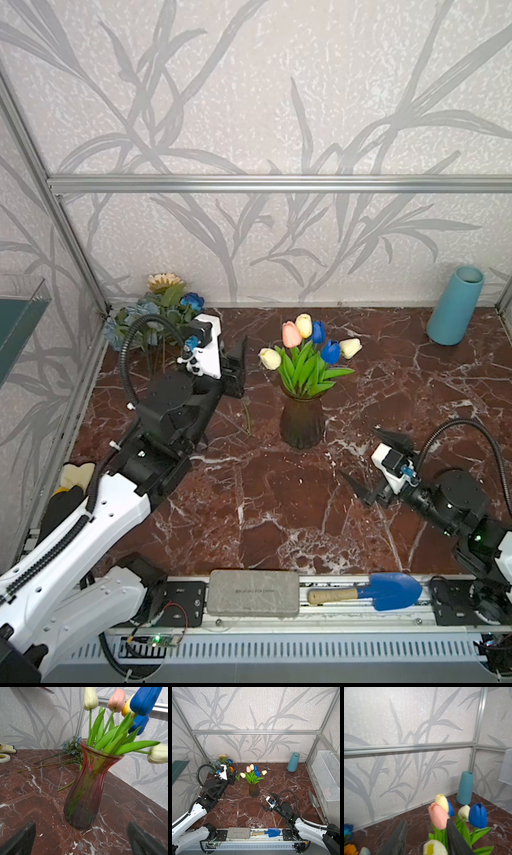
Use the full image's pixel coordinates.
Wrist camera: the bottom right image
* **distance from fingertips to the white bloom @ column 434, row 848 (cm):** 6.0
